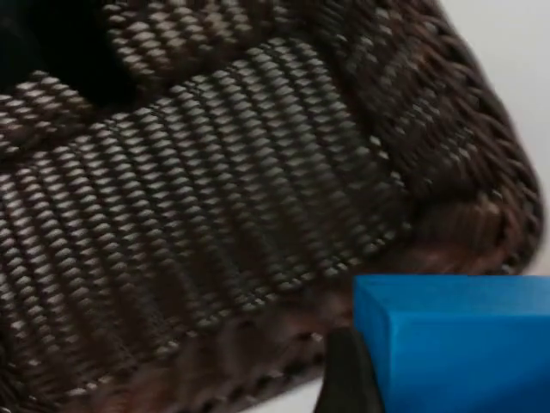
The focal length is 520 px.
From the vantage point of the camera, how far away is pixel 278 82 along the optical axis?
409mm

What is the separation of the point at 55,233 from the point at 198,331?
0.419 ft

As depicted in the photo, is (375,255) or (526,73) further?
(526,73)

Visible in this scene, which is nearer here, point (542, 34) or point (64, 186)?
point (64, 186)

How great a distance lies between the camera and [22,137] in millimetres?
389

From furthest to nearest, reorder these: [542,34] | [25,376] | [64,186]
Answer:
1. [542,34]
2. [64,186]
3. [25,376]

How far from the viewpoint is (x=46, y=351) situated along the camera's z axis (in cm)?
36.9

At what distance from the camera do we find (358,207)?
0.38m

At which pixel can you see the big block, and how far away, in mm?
[456, 344], 86 mm

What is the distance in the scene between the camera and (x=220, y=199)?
1.267 ft

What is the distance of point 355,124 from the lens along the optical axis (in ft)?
1.30

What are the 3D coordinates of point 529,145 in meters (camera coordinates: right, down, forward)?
(0.195, -0.058, 0.403)

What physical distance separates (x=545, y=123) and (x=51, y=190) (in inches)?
14.86

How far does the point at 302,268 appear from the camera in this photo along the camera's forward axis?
0.38 metres

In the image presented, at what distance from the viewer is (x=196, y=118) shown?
40.3 cm

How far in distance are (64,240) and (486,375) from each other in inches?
13.92

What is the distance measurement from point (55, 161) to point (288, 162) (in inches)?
6.86

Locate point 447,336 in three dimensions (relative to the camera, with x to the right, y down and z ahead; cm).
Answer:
(2.8, 1.9, 8.6)
